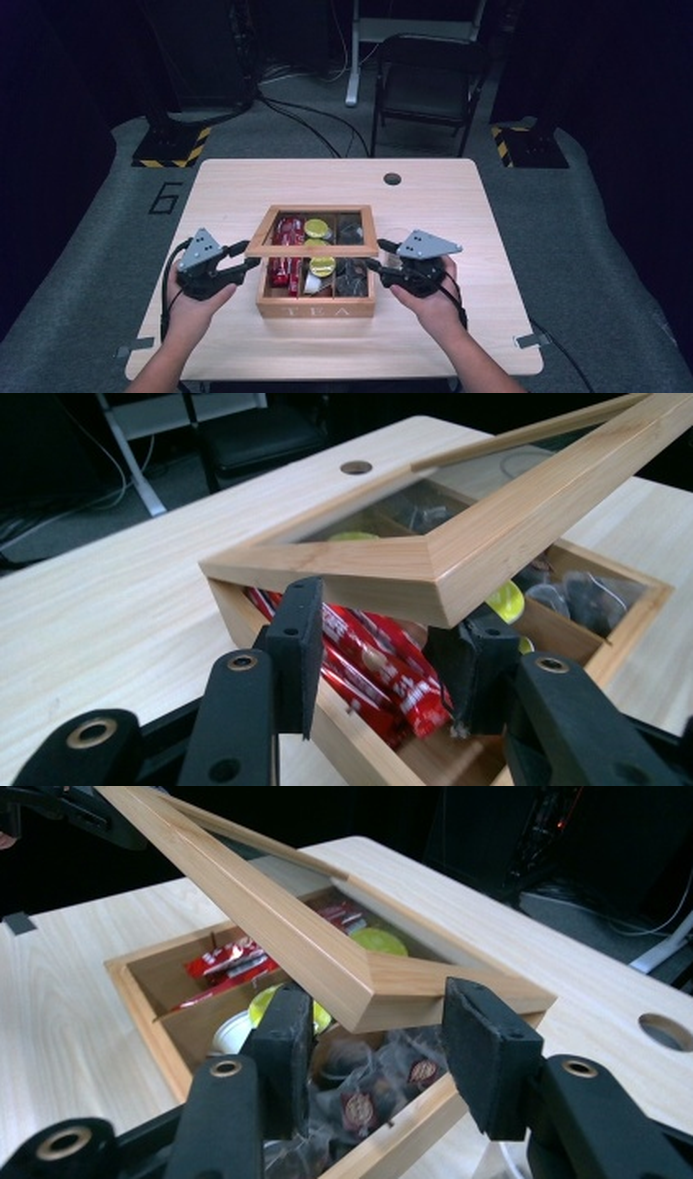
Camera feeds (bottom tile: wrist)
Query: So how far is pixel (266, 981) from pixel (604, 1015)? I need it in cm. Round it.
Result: 34 centimeters.
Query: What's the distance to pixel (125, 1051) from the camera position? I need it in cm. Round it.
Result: 30 centimeters.
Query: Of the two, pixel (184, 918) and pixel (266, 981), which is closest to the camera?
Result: Pixel (266, 981).
